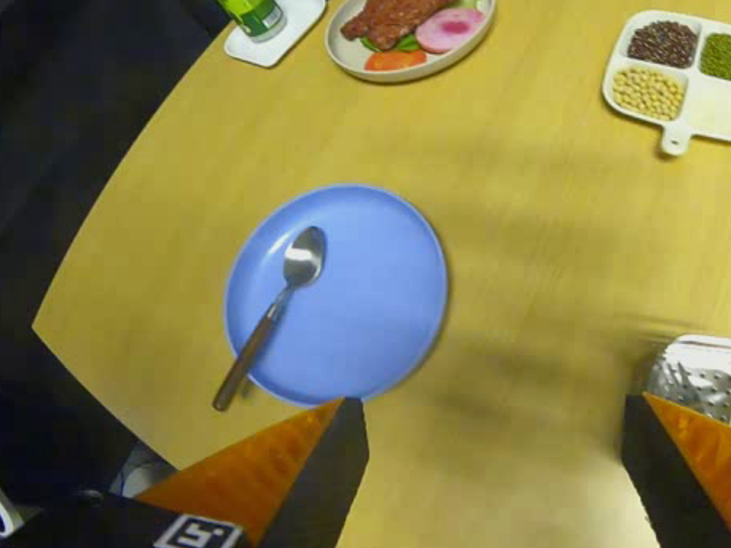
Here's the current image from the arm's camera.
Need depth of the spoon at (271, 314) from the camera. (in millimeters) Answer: 452 mm.
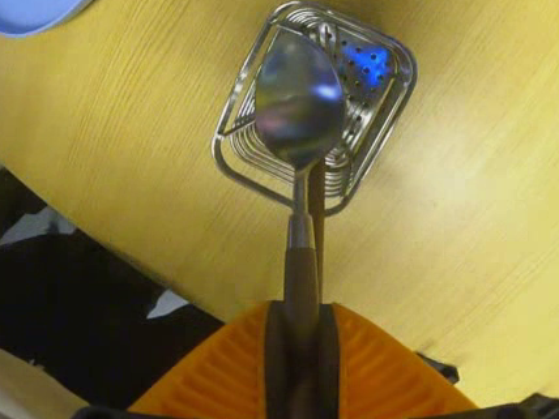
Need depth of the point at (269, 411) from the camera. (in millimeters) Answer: 88 mm.
